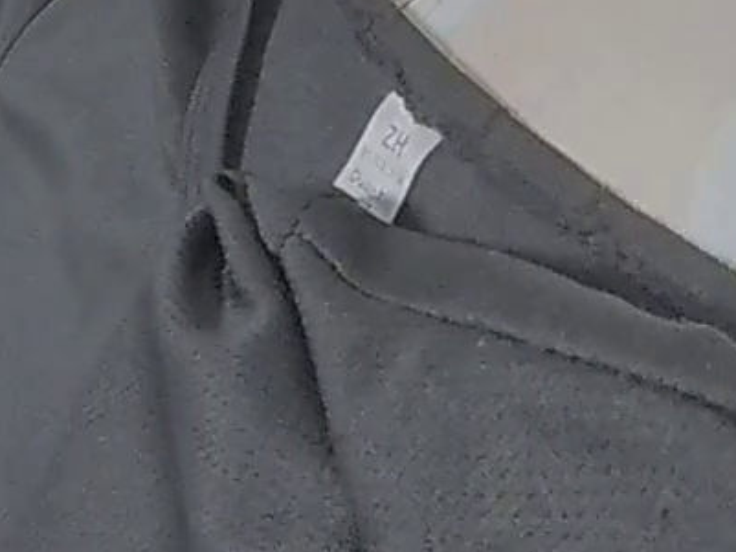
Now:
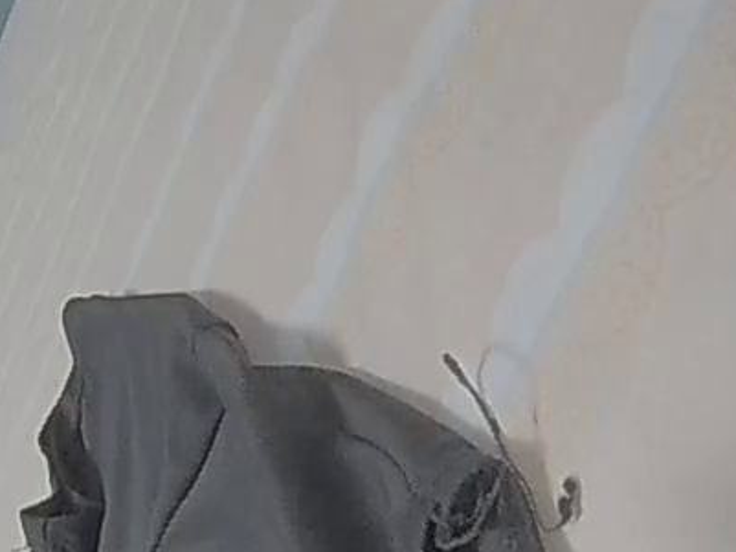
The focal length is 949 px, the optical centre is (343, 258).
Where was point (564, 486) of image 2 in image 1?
out of view
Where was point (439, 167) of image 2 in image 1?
out of view
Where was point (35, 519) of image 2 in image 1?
out of view
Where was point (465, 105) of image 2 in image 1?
out of view
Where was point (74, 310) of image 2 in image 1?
out of view
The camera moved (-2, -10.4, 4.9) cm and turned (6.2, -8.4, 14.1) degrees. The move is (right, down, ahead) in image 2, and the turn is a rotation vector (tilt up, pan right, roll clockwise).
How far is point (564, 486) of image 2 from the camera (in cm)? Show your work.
Match in image 1: out of view, so can't triangulate
Estimated depth: about 16.6 cm
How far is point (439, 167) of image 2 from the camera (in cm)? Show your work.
Match in image 1: out of view, so can't triangulate
Estimated depth: about 22.9 cm
